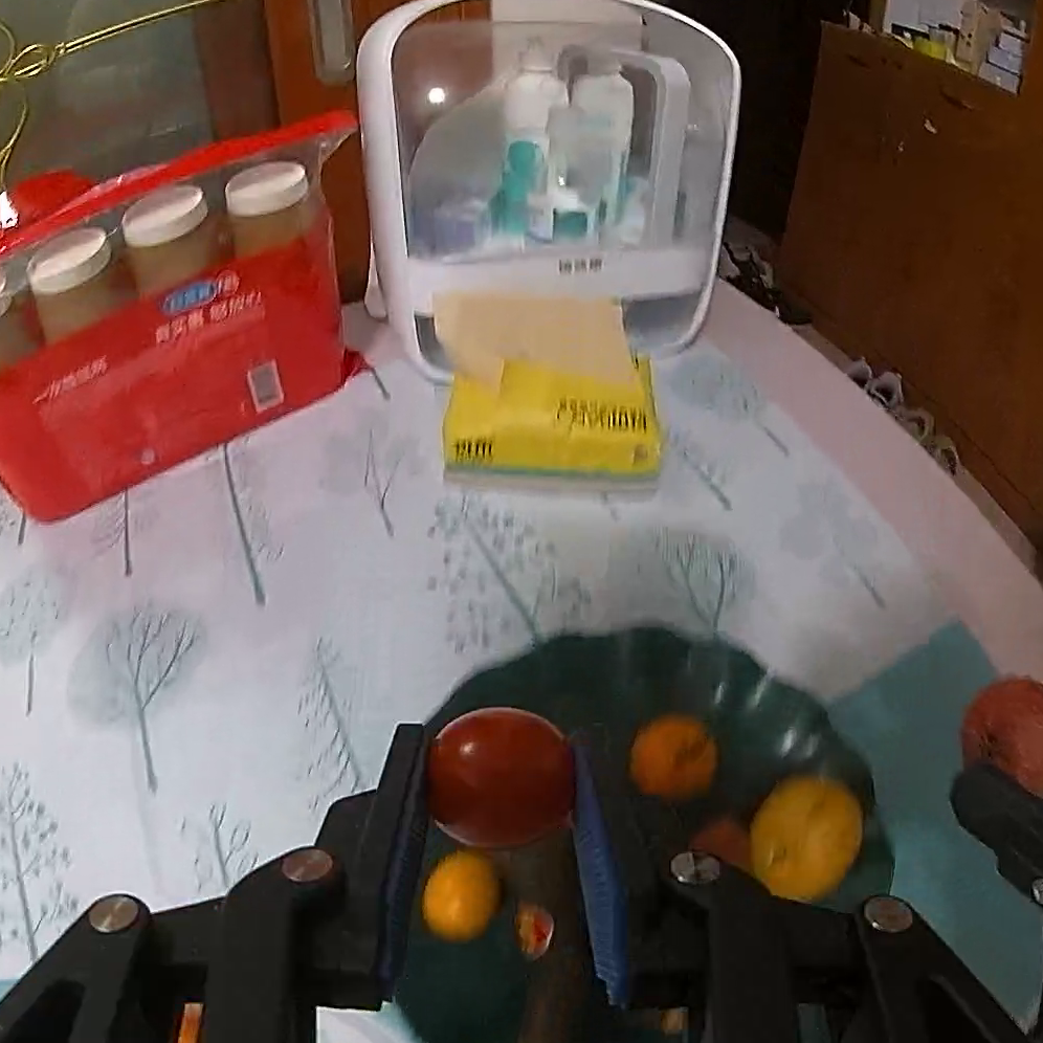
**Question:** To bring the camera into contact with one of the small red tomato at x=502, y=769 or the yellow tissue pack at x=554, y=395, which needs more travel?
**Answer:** the yellow tissue pack

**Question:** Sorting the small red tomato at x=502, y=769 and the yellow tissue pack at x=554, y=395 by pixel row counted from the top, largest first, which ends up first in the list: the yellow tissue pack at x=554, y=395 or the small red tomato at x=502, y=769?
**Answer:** the small red tomato

